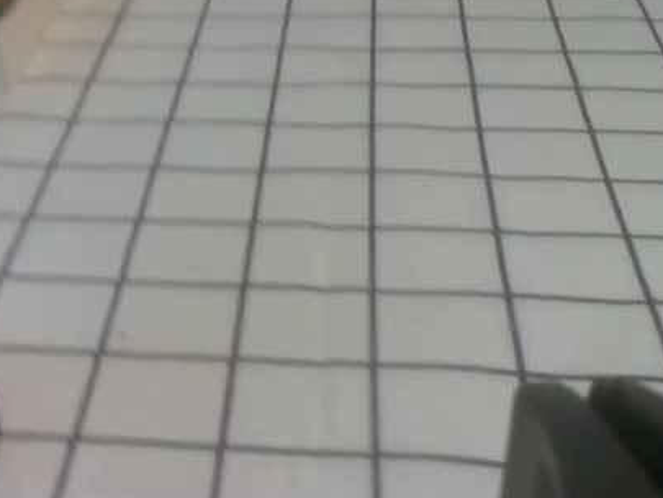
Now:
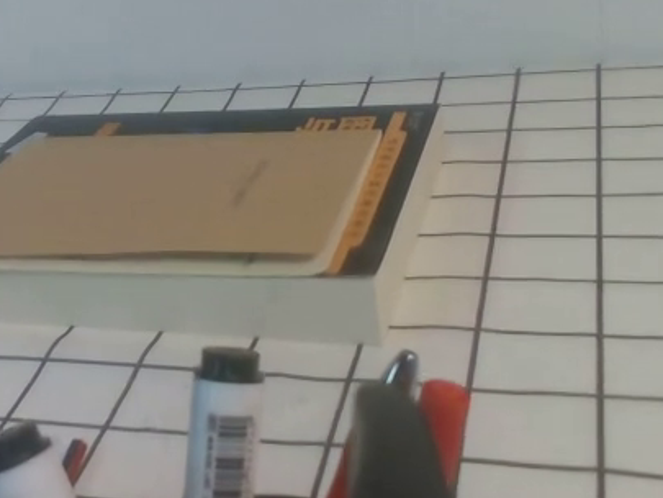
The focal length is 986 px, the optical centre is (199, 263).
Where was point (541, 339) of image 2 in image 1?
[137, 84]
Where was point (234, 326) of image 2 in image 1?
out of view
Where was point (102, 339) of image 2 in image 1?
out of view
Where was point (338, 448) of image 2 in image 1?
out of view
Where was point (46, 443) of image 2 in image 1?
out of view
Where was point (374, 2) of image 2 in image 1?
out of view
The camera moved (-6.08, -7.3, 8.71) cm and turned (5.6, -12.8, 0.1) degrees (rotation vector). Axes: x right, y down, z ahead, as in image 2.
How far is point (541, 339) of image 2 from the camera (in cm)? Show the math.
Match in image 1: (137, 84)
Lens distortion: small
Corrected for the turn = (137, 84) rotated by (-5.6, 12.8, -0.1) degrees = (358, 181)
Parallax in x = 358 - 541 = -183 px
Pixels from centre = 358 - 199 = 159 px
Depth = (focal length * move right - pixels from centre * move ahead) / parallax = (986 * (-6.08) - 159 * 8.71) / (-183) = (-5994.88 - 1384.89) / (-183) = -7379.77 / (-183) = 40.3 cm
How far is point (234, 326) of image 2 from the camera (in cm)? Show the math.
Match in image 1: out of view, so can't triangulate
Depth by eye ~ 44.6 cm
